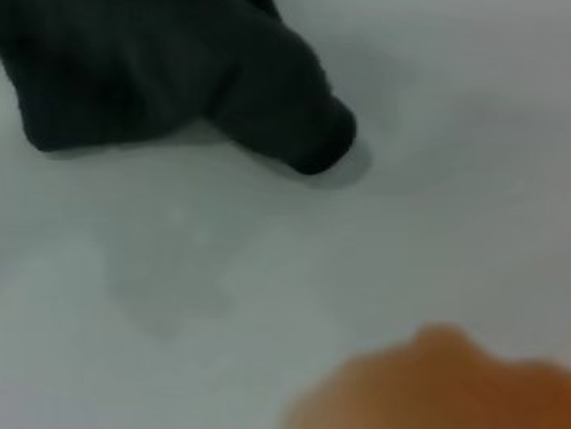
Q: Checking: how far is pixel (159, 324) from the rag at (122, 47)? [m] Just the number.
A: 0.075
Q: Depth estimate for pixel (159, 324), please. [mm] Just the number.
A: 252
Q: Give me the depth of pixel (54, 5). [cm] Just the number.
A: 27.3
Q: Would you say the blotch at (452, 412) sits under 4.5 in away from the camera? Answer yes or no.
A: No.
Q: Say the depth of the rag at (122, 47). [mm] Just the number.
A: 263
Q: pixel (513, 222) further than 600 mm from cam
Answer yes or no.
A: No.
